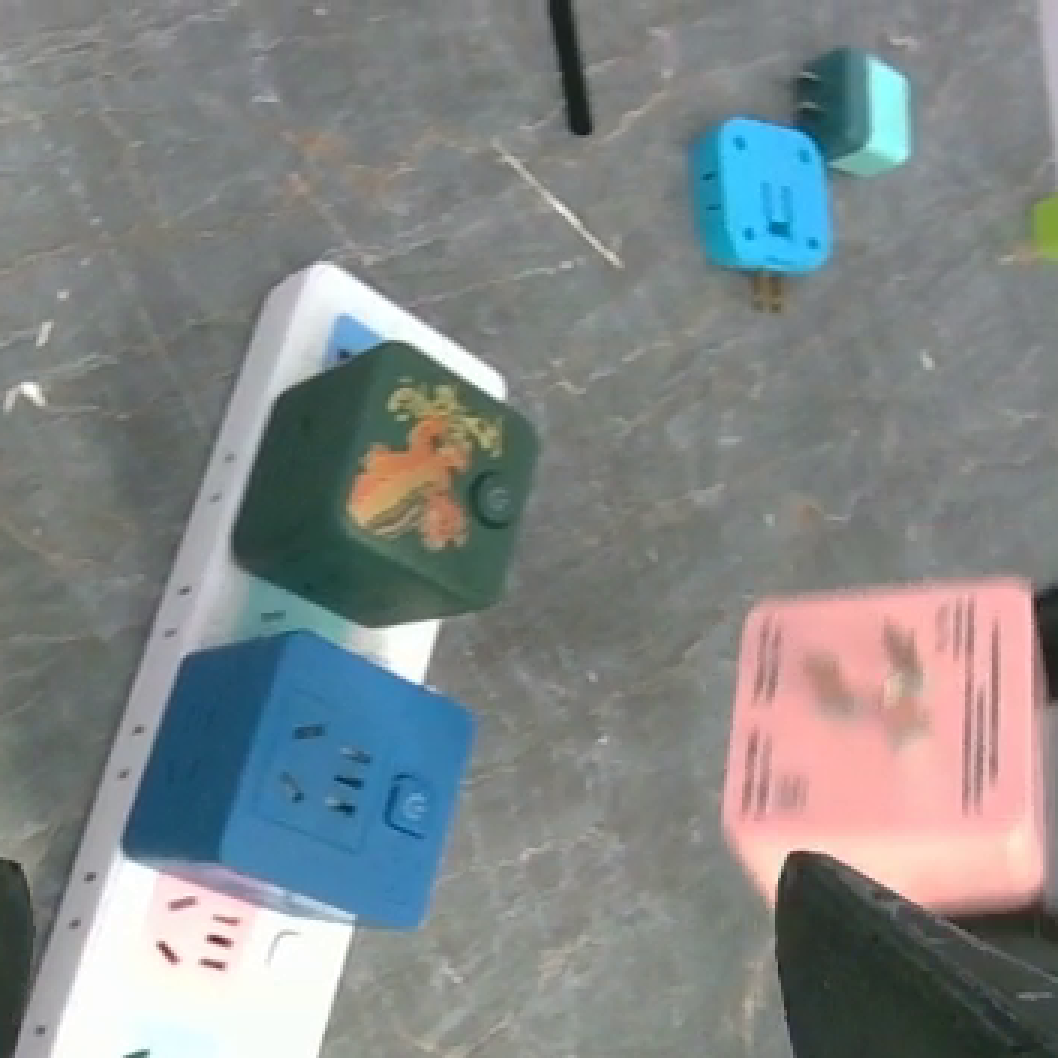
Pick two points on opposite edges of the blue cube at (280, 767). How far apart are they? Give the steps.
Physical span ≈ 7.8 cm
Edges: (160, 730), (450, 821)
Span in pixels = √((450 − 160)² + (821 − 730)²) = 304 px
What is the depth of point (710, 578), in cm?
51.9
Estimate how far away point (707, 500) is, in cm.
51.8
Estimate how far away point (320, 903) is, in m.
0.310
